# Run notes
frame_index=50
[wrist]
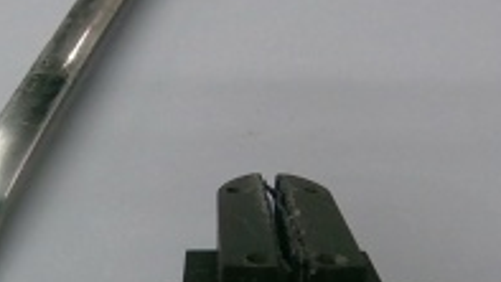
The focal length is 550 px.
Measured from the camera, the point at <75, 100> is 182 mm away.
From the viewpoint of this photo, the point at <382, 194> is 153 mm away.
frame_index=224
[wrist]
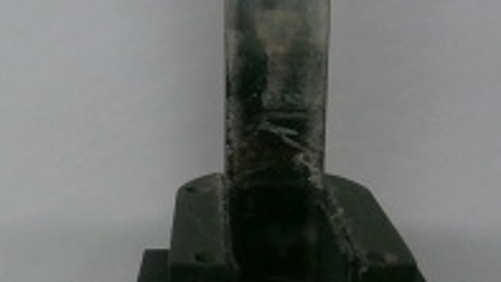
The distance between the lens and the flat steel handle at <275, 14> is 86 mm.
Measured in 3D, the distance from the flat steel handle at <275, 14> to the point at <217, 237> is 35 mm.
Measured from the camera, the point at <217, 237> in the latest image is 82 mm away.
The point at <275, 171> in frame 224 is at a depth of 89 mm.
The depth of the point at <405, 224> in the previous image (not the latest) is 147 mm.
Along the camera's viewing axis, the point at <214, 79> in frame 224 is 133 mm out.
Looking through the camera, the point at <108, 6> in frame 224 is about 136 mm away.
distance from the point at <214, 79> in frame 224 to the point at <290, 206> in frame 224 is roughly 52 mm
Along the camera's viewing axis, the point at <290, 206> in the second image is 89 mm out.
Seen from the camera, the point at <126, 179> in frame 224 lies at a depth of 131 mm.
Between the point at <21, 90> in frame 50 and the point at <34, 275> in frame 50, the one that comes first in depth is the point at <34, 275> in frame 50.
